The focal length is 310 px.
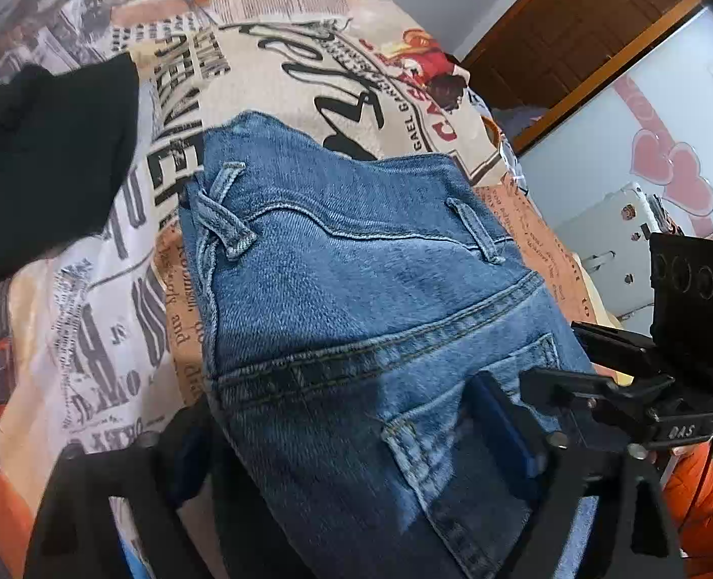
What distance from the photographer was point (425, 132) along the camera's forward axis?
263 millimetres

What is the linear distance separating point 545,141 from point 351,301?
141.5cm

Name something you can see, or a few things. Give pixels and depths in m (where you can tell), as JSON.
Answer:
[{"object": "white appliance", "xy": [615, 234], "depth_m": 0.692}, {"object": "folded black garment", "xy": [44, 163]}, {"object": "wooden door", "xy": [569, 42]}]

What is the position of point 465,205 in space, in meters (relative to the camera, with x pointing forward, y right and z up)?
(0.163, 0.061, 0.047)

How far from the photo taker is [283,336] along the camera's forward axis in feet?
0.285

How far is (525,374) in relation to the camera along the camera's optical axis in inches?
4.70

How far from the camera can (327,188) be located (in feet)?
0.402

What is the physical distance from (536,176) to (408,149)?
4.110ft

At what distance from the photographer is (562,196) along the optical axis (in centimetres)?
109.0

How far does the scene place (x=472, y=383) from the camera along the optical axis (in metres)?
0.105

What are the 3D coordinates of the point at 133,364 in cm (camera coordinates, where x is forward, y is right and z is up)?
(14.0, -12.7, -4.3)

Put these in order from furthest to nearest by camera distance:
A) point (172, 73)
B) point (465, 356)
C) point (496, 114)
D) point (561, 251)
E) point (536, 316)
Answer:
point (496, 114), point (561, 251), point (172, 73), point (536, 316), point (465, 356)

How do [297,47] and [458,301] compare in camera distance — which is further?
[297,47]

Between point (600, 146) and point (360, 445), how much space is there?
54.20 inches

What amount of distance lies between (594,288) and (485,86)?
1981 mm

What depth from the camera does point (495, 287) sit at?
5.37 inches

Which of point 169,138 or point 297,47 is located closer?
point 169,138

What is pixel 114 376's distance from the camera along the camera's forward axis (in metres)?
0.134
